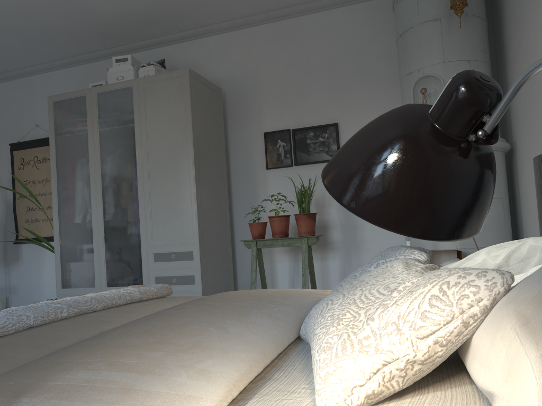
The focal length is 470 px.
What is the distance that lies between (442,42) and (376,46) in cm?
93

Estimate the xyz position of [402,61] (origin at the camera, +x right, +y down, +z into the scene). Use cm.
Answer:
(95, -108, 339)

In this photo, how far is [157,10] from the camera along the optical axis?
4.09 m

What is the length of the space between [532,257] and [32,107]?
5.45 metres

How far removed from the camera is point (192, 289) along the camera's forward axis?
3.69 metres

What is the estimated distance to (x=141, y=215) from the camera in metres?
3.86

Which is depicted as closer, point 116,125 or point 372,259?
point 372,259

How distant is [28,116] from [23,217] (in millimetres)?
1126

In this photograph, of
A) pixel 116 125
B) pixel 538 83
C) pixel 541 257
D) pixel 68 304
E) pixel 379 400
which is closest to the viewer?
pixel 379 400

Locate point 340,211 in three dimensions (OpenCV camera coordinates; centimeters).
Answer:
(60, 0, 407)

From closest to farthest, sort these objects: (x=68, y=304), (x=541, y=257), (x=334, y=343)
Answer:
(x=334, y=343), (x=541, y=257), (x=68, y=304)

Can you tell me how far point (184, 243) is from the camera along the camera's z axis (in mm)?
3718

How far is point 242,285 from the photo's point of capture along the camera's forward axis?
4.35 meters

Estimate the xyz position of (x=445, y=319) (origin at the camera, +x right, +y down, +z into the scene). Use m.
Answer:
(0.27, 0.17, 0.74)

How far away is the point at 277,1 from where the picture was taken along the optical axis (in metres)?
4.08

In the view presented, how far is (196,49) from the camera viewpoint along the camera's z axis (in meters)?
4.57

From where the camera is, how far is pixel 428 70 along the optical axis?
10.4ft

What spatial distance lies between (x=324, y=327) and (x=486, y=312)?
286 mm

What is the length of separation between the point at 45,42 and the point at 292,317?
4.43 metres

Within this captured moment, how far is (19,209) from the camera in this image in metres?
5.21

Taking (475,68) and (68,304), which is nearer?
(68,304)

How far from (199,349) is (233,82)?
3781 mm

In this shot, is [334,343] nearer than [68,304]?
Yes
